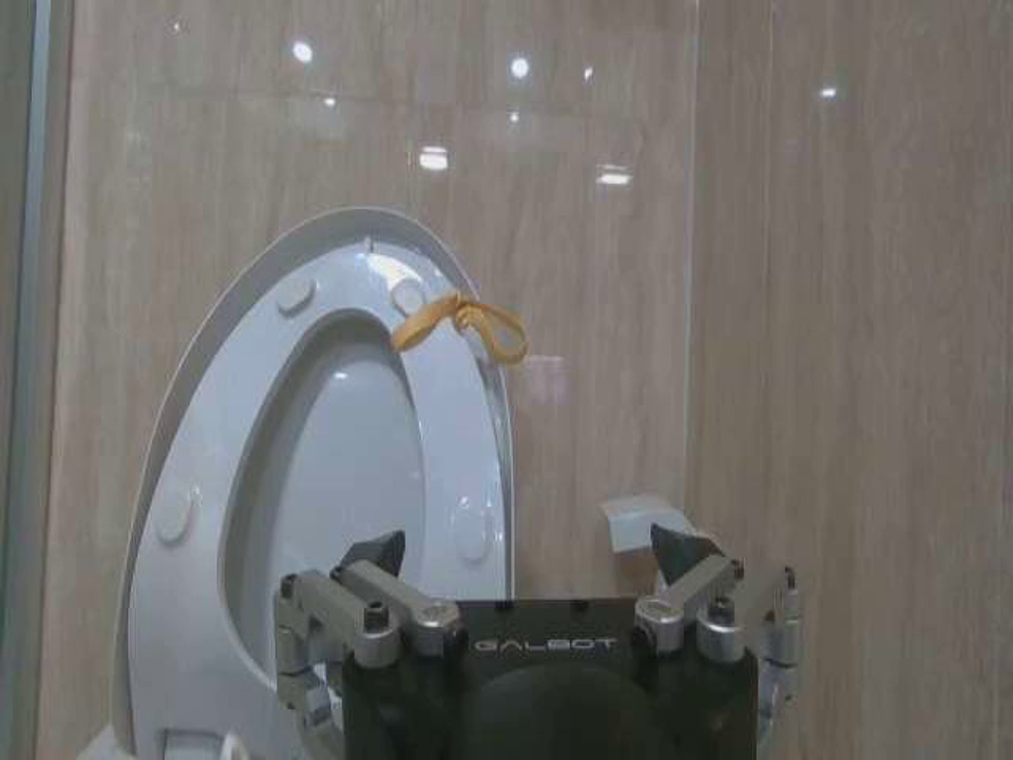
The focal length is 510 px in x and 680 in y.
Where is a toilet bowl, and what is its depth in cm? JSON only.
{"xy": [307, 439], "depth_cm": 57.9}
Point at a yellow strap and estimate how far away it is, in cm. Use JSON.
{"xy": [469, 312], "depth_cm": 55.0}
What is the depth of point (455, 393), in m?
0.54
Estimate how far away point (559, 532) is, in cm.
66.0
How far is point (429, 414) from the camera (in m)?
0.53
